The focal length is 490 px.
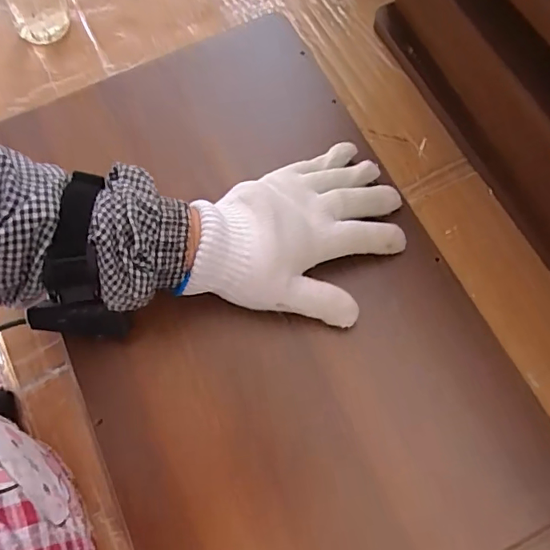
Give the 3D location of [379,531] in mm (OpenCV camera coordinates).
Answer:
(70, 174, 323)

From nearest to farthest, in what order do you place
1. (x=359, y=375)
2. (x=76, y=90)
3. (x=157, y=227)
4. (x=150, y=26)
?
(x=157, y=227)
(x=359, y=375)
(x=76, y=90)
(x=150, y=26)

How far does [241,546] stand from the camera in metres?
0.325

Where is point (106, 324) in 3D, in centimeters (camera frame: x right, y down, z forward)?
(-12.5, 3.8, 36.0)

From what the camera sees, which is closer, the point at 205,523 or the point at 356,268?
the point at 205,523

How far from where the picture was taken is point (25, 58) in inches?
19.50

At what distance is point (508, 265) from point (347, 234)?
14.5cm

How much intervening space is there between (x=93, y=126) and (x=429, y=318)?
36.9 centimetres

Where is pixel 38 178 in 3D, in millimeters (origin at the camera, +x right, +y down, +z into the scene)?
(-153, -61, 319)

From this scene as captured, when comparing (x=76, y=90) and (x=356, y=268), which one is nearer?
(x=356, y=268)

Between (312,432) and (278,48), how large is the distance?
34.2cm

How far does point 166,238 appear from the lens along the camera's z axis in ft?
1.081

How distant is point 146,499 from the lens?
342mm

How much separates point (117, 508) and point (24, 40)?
452 mm

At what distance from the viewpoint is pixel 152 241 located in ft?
1.063

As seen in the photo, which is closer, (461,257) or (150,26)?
(461,257)

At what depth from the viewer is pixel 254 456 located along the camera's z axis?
34.7cm

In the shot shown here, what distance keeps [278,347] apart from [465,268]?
0.165 meters

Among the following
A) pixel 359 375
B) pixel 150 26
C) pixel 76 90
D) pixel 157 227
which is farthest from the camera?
pixel 150 26

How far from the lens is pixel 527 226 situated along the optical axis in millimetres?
405

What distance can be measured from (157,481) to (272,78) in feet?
1.233

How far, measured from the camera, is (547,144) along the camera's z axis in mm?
362

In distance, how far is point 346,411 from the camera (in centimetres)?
35.7
